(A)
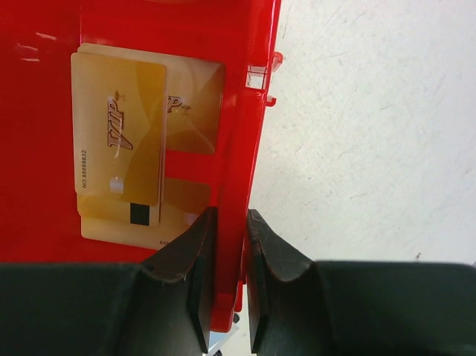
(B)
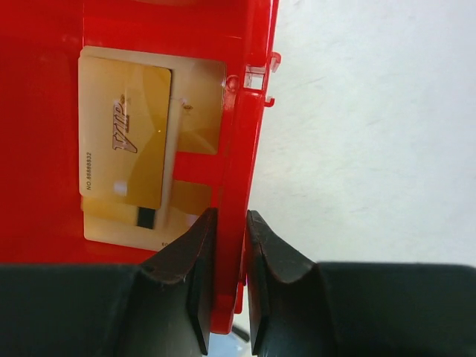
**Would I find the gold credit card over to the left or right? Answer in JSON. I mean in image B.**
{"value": "left"}

